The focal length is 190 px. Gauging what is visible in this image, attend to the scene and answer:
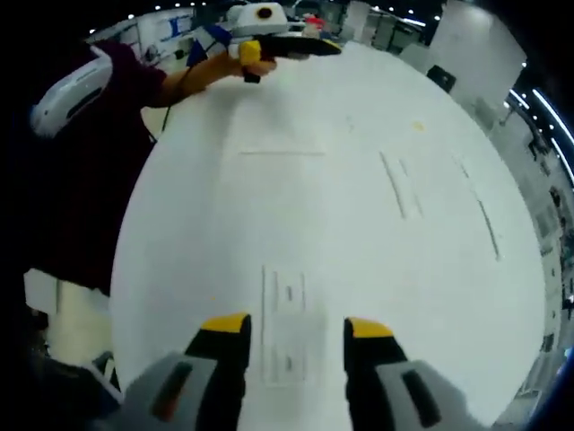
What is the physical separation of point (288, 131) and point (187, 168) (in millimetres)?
140

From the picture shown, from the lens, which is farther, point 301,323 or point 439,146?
point 439,146

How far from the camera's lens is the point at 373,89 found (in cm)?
33.4

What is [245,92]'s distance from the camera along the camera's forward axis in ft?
0.937

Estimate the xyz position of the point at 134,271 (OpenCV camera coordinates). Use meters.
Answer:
(-0.171, 0.046, 0.145)

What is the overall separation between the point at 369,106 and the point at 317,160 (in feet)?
0.680

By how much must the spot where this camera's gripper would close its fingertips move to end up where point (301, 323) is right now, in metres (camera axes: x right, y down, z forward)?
(-0.005, 0.023, 0.013)

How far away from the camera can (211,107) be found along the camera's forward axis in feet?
0.858

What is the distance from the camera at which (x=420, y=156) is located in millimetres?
236

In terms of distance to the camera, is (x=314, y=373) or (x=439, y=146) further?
(x=439, y=146)

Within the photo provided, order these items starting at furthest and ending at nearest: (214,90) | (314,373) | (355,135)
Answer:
1. (214,90)
2. (355,135)
3. (314,373)

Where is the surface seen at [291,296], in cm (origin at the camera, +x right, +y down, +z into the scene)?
(-0.2, 5.7, 15.0)

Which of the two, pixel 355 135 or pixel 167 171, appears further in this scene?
pixel 355 135

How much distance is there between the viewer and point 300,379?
0.120 m

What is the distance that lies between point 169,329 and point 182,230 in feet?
0.325

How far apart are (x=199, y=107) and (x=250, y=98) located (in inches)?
3.84

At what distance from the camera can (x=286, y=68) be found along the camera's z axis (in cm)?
35.0

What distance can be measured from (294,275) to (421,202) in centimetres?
18.1

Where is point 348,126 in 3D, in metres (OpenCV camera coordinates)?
(0.083, -0.154, 0.247)

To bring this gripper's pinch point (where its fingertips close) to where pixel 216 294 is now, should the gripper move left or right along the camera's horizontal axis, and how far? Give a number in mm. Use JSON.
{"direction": "left", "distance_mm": 78}

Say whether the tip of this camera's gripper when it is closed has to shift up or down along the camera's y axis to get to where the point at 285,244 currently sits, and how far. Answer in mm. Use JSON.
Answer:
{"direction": "up", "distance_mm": 41}

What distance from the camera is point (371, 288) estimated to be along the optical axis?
0.507 feet

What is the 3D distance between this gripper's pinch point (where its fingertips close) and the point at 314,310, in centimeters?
2.3

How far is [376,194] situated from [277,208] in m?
0.111

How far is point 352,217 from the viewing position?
18.3cm

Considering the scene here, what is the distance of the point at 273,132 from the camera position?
231 millimetres

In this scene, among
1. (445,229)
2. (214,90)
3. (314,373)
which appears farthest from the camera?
(214,90)
